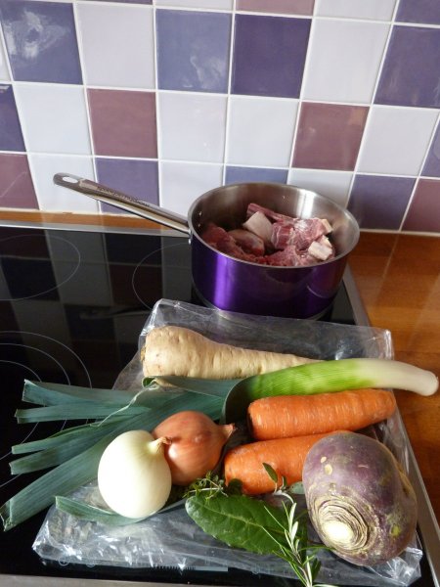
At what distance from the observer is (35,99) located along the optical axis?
2.71 feet

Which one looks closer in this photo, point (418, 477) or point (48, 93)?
point (418, 477)

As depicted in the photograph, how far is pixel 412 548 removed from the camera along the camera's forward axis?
513mm

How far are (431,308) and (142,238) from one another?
59 cm

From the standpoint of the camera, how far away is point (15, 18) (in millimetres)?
744

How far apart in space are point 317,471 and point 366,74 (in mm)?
664

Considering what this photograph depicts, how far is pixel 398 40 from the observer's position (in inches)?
29.9

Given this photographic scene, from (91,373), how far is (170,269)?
28 cm

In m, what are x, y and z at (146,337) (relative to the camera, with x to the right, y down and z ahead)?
(-0.12, 0.07, 0.71)

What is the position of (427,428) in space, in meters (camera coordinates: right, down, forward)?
(0.30, 0.19, 0.65)

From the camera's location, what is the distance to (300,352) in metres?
0.74

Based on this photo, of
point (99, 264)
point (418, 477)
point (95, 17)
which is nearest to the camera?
point (418, 477)

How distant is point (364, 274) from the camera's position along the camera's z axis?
35.8 inches

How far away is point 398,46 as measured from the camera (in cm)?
76

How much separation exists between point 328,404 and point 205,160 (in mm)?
524

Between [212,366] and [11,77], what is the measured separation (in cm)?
62

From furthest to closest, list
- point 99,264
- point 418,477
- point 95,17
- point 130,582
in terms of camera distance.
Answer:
1. point 99,264
2. point 95,17
3. point 418,477
4. point 130,582

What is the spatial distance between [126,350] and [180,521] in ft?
0.92

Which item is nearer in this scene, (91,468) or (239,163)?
(91,468)

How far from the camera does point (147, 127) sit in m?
0.85

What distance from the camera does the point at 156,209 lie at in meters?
0.79

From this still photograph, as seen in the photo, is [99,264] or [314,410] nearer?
[314,410]

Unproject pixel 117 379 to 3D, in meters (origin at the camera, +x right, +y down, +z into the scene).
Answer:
(-0.15, 0.13, 0.68)
